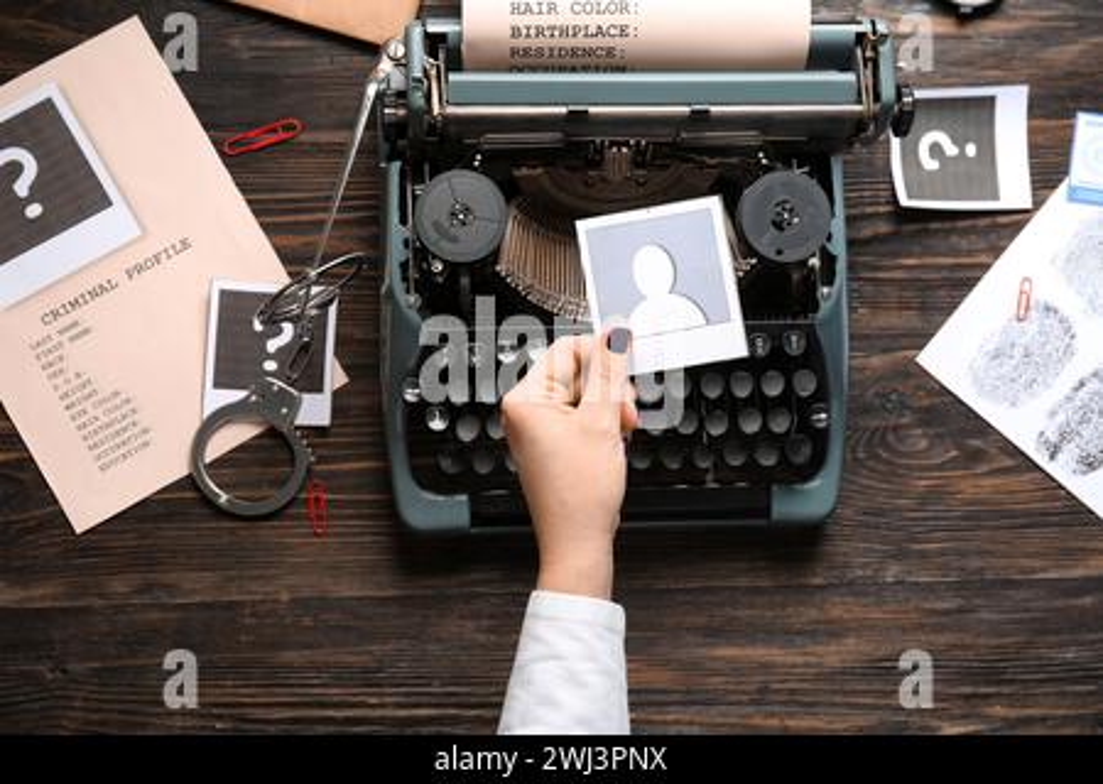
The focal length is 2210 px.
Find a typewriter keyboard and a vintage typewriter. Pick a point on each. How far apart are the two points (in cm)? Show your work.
Typewriter keyboard: pixel (672, 420), depth ≈ 131.4 cm
Vintage typewriter: pixel (523, 260), depth ≈ 132.1 cm
Gap in the image plane ≈ 13.0 cm
Depth gap = 132.1 − 131.4 = 0.7 cm
Straight-line distance = √(gap in the image plane² + depth gap²) = √(13.0² + 0.7²) = 13.0 cm
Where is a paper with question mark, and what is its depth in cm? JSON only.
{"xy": [966, 150], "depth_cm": 141.8}
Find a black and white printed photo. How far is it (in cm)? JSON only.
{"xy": [665, 282], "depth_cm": 129.6}
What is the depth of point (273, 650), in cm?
136.6
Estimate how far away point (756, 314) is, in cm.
133.3
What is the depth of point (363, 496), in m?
1.380
